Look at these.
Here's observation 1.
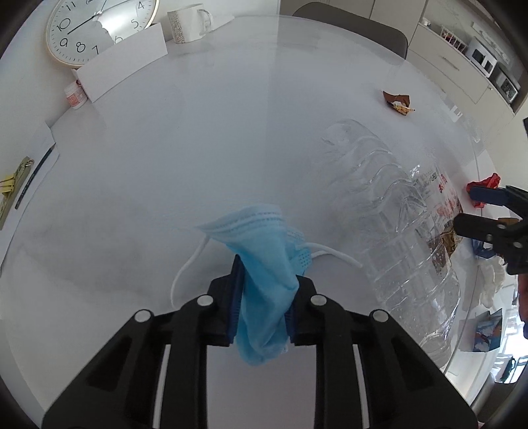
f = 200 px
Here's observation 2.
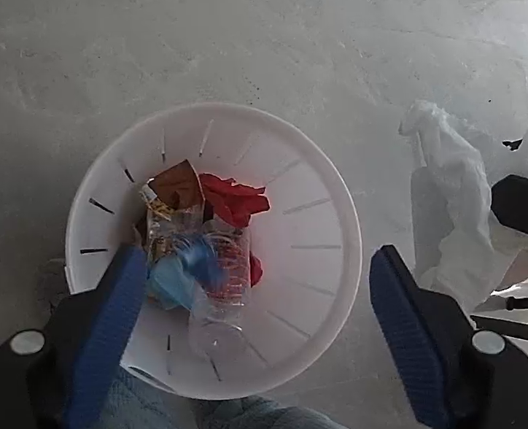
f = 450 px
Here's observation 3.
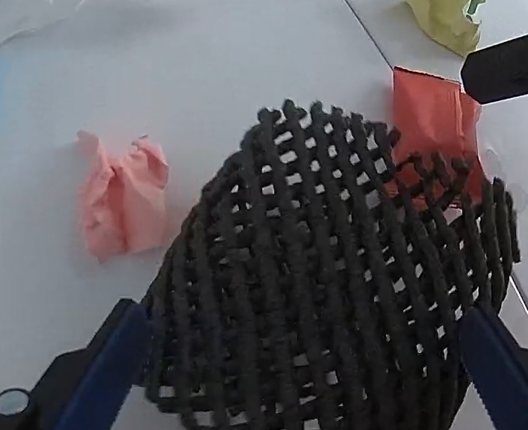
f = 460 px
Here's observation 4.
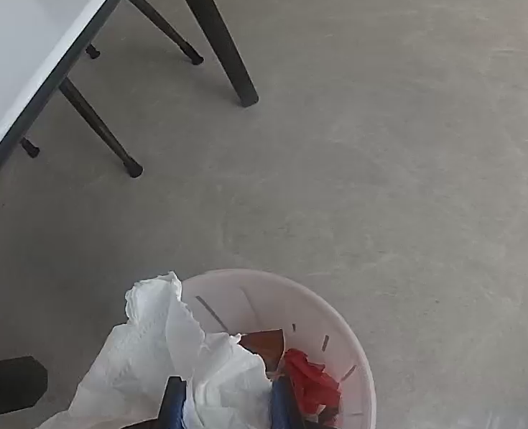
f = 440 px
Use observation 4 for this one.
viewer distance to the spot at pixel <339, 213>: 98.9 cm.
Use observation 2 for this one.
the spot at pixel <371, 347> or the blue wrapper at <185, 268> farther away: The spot at pixel <371, 347>.
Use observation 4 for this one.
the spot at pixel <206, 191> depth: 108.1 cm.
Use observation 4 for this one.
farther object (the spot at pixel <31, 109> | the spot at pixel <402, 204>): The spot at pixel <402, 204>.
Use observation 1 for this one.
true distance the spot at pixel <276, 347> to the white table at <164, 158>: 19.3 cm.
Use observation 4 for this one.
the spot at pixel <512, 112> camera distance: 102.5 cm.
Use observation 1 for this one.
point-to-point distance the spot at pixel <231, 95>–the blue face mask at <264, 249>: 22.3 cm.
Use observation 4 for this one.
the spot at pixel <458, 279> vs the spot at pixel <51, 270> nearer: The spot at pixel <458, 279>.
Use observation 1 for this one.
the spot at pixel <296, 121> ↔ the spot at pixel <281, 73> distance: 12.0 cm.
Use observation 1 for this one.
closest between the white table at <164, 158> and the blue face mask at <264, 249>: The blue face mask.
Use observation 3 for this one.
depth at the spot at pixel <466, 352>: 10.3 cm.
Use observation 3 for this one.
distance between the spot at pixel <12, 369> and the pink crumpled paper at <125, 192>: 8.7 cm.
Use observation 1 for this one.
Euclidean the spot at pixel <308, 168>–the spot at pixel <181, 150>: 12.9 cm.
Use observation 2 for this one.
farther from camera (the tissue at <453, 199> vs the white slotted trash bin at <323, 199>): The white slotted trash bin.
